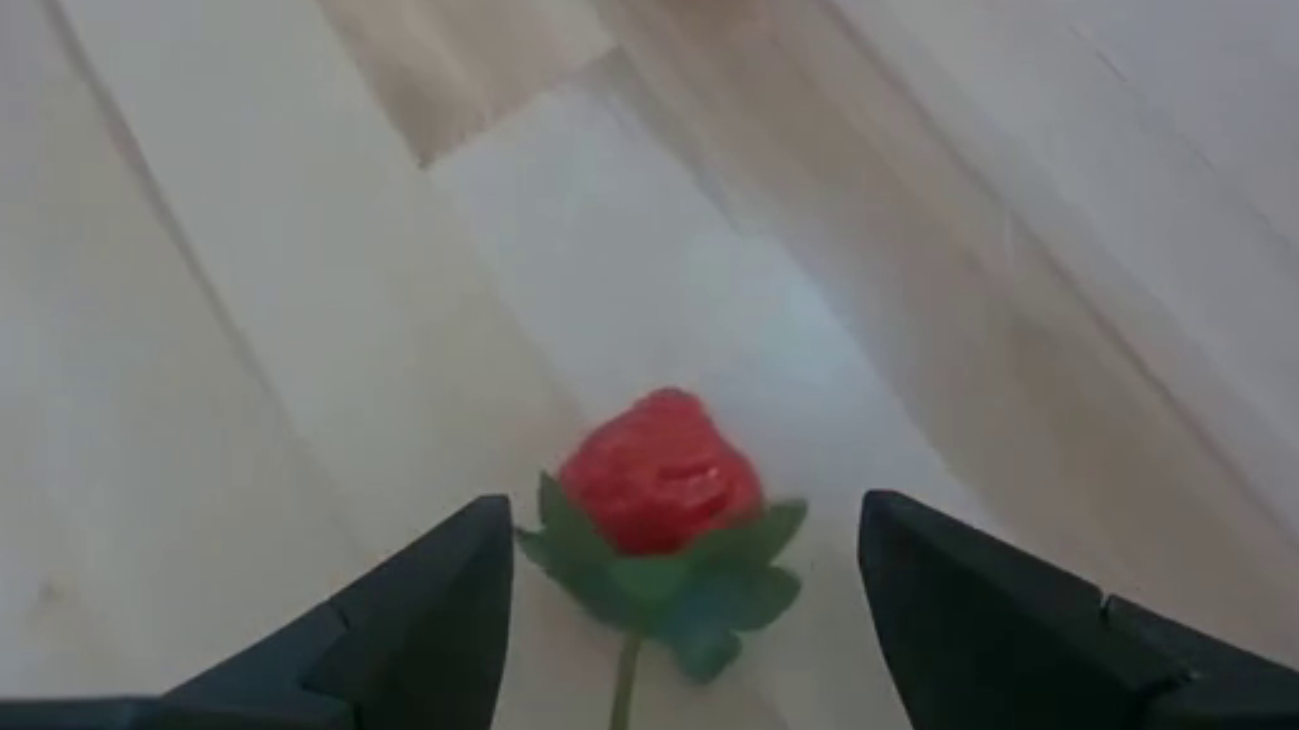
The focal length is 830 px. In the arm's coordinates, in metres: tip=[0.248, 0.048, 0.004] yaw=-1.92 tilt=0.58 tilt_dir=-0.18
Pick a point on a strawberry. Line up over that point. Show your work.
Strawberry: at (659, 471)
Where the gripper would land: (693, 523)
Gap right in the picture ≈ -0.005 m
Gap up in the picture ≈ 0.007 m
Picture right, in the arm's axes = (cos(yaw), sin(yaw)) = (cos(-1.92), sin(-1.92)) = (-0.342, -0.940)
Picture up, in the arm's axes = (-sin(yaw), cos(yaw)) = (0.940, -0.342)
Move = gap right × picture right + gap up × picture up = -0.005 × (-0.342, -0.940) + 0.007 × (0.940, -0.342) = (0.008, 0.002) m
Goal = tip + move = (0.248, 0.048) + (0.008, 0.002) = (0.256, 0.050) m
Length of the move = √(0.008² + 0.002²) = 0.008 m
Lined up before moving (within 0.02 m)? 0.008 < 0.02, so yes
